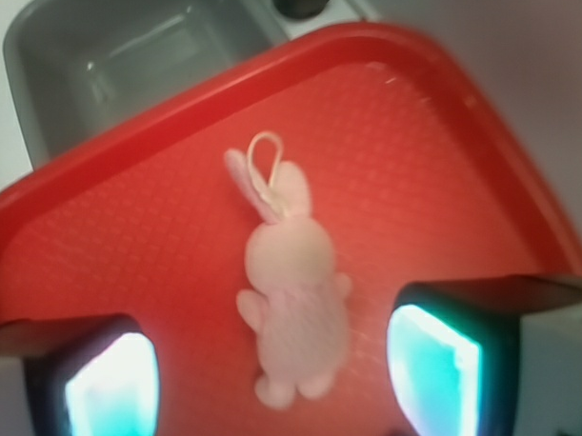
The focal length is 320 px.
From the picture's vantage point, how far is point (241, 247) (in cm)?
15.6

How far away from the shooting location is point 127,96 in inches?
9.44

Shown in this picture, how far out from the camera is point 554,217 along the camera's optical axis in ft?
0.469

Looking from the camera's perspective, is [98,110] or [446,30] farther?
[98,110]

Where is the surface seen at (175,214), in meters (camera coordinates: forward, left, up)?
(0.161, 0.060, 0.002)

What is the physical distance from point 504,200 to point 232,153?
0.136m

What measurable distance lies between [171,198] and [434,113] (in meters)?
0.148

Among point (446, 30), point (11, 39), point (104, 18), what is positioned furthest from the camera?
point (104, 18)

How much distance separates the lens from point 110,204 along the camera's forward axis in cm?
16.2

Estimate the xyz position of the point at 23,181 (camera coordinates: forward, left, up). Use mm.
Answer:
(154, 145, 20)

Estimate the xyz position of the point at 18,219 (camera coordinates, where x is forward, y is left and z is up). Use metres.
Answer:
(0.156, 0.150, -0.001)

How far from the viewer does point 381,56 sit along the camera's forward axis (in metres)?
0.177

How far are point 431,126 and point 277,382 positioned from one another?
0.485 feet

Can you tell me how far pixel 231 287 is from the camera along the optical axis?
0.151m

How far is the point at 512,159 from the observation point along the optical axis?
0.150m

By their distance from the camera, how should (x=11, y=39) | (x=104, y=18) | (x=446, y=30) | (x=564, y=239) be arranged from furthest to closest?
(x=104, y=18), (x=11, y=39), (x=446, y=30), (x=564, y=239)

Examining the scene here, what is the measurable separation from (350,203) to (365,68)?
81mm

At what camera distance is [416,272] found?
15.2 cm

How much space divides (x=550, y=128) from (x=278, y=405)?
0.171m

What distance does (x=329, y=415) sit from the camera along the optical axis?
0.449 feet

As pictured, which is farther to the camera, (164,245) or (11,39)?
(11,39)

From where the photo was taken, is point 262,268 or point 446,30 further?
point 446,30

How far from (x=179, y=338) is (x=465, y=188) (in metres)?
0.160
